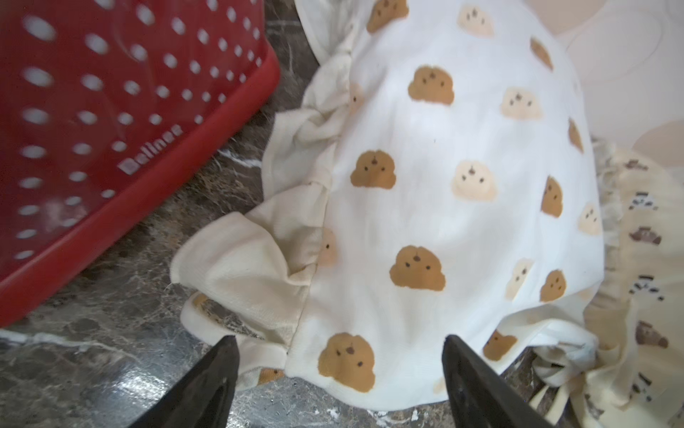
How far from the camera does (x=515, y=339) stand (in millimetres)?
212

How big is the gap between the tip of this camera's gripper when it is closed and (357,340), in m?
0.076

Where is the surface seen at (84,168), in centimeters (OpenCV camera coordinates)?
(-13.7, -2.2, 12.8)

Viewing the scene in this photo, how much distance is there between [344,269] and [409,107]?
5.09 inches

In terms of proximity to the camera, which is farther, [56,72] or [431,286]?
[431,286]

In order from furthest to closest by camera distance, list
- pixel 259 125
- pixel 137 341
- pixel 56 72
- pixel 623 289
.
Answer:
pixel 623 289, pixel 259 125, pixel 137 341, pixel 56 72

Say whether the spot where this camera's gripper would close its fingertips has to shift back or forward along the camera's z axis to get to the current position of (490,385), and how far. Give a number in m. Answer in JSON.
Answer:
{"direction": "back", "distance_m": 0.026}

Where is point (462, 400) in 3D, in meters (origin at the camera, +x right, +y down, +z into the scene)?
(0.042, 0.060, 0.082)

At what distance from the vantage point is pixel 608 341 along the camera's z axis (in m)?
0.260

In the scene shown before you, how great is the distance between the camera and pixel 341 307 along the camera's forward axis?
16.7 centimetres

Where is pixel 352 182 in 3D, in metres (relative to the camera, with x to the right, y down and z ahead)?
(0.009, -0.022, 0.189)

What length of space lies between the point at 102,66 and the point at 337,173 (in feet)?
0.455

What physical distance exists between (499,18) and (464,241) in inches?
8.44

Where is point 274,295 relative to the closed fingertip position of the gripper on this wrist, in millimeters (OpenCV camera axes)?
(-45, 3, 69)

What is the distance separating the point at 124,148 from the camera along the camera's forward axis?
140 mm

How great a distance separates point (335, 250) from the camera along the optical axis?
0.177 metres

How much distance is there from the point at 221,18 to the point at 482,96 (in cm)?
20.0

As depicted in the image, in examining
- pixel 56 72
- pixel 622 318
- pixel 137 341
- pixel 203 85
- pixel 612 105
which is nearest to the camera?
pixel 56 72

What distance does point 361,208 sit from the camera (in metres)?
0.184

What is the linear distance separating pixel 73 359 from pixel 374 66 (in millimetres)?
304

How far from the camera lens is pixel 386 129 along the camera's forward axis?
7.52 inches

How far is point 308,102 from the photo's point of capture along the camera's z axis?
0.239m

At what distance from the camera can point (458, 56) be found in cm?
20.5

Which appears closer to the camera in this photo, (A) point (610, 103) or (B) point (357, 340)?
(B) point (357, 340)

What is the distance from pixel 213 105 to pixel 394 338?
20.7 cm

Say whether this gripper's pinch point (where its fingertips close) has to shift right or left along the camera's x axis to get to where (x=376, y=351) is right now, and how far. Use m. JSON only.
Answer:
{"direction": "right", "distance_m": 0.025}

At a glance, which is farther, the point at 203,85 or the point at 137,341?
the point at 137,341
